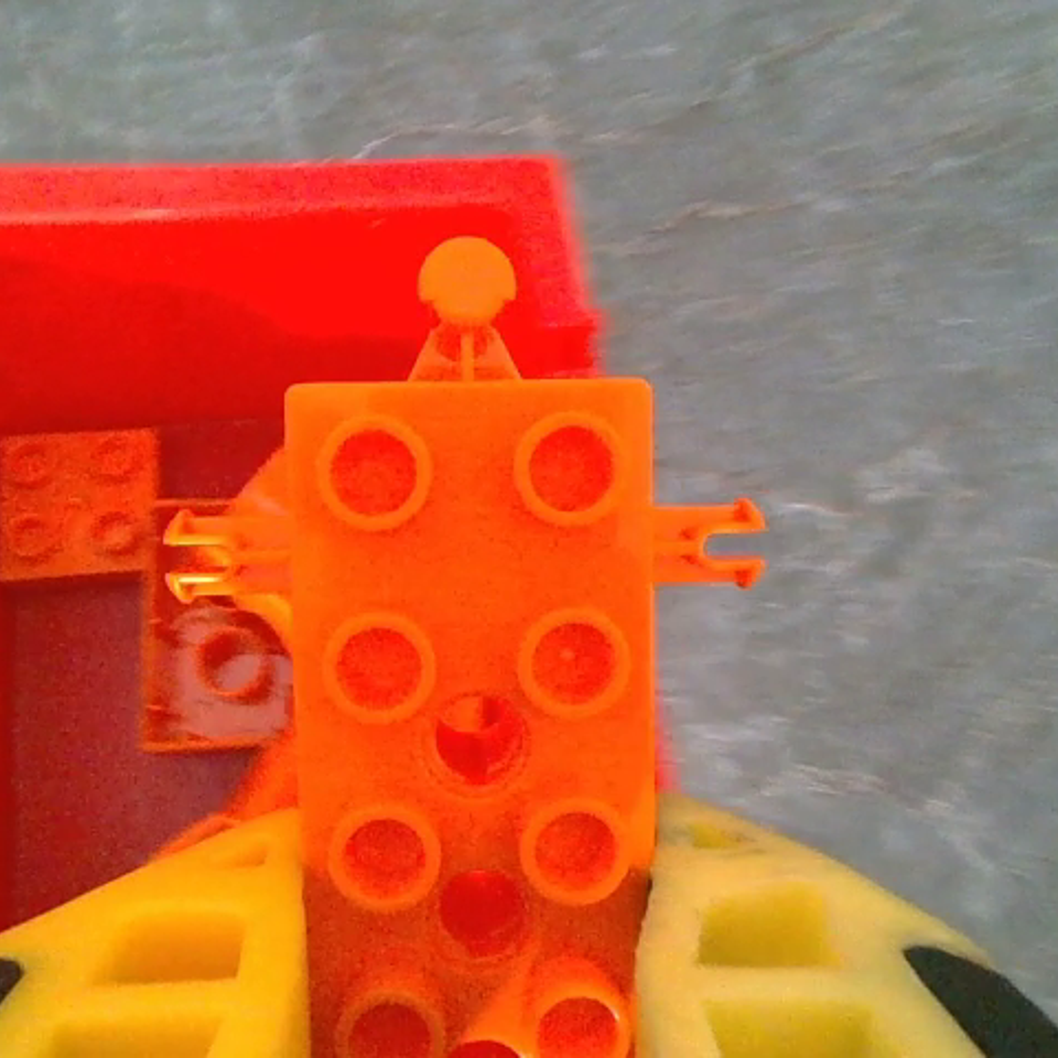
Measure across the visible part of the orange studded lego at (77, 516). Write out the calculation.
Actual size ≈ 3.0 cm
Edges: (77, 435), (77, 576)
Size in pixels = 576 - 435 = 141 px
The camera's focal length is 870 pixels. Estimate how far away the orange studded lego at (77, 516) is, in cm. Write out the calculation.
Distance = focal length * actual size / size in pixels = 870 * 3.0 / 141 = 18.5 cm
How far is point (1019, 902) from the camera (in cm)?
19.8
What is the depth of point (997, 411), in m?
0.233
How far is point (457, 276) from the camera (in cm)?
7.6
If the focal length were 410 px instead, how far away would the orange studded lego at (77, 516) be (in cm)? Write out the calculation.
Distance = focal length * actual size / size in pixels = 410 * 3.0 / 141 = 8.7 cm
